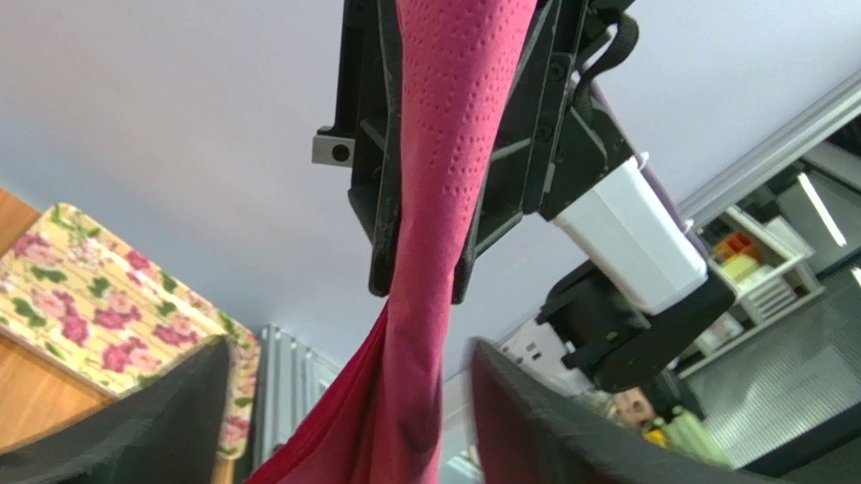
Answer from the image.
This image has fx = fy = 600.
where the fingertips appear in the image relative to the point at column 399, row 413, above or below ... above
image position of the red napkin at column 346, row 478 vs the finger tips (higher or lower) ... lower
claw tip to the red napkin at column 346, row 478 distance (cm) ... 3.2
